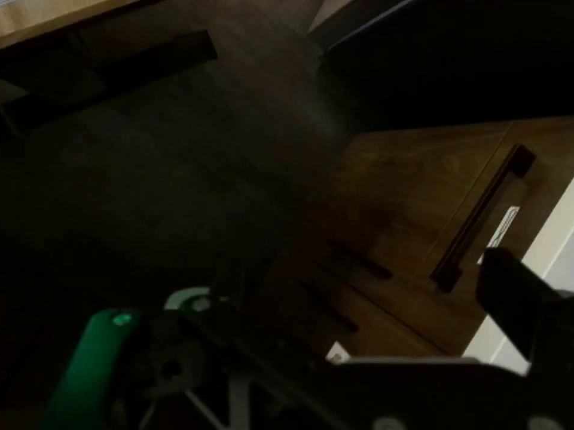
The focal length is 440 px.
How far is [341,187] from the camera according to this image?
3.577ft

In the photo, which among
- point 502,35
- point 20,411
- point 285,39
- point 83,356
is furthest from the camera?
point 285,39

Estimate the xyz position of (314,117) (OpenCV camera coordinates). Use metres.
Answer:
(0.079, -0.278, 1.257)

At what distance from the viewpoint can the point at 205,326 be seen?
105mm

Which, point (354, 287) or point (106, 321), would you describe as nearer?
point (106, 321)

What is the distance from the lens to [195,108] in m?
1.158

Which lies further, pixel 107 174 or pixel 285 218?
pixel 285 218

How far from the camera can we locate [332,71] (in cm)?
125.3

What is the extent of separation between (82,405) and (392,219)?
76.7 centimetres

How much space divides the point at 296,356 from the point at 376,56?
110.0 cm

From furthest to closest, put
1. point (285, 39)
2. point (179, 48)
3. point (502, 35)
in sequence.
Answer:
point (285, 39), point (179, 48), point (502, 35)

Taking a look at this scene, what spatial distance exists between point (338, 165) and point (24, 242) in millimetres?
829

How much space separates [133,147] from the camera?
1.125m

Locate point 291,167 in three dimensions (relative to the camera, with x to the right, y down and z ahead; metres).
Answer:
(0.012, -0.136, 1.257)

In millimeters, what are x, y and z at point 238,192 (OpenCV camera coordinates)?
(-135, -64, 1223)

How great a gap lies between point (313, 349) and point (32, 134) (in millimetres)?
840

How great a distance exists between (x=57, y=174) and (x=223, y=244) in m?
0.460

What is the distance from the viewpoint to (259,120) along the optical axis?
121.3 centimetres

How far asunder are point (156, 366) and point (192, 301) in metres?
0.018

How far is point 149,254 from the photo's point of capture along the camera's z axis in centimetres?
117.8

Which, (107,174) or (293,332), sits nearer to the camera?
(293,332)

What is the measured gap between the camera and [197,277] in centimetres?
122.5

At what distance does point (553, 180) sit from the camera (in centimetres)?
55.8
